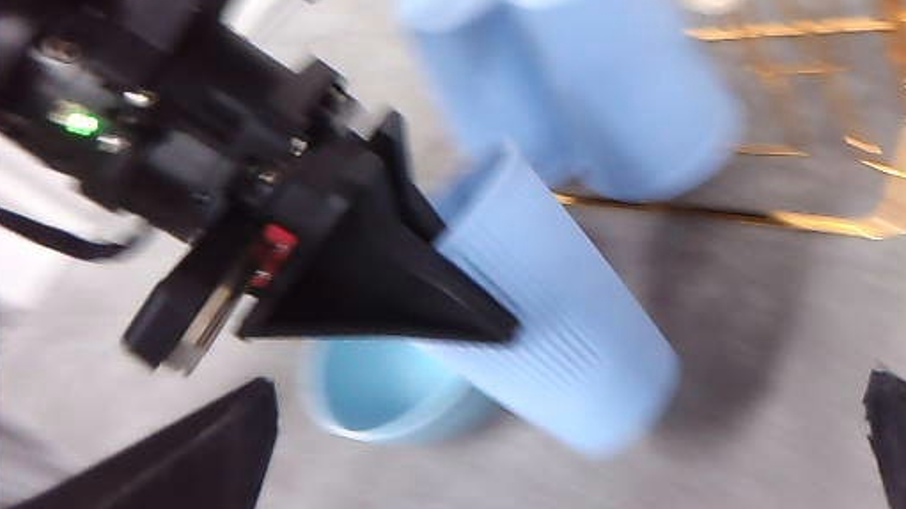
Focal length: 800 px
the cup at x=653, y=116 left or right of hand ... Right.
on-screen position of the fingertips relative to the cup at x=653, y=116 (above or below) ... Below.
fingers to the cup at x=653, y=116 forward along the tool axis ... 24.0 centimetres.
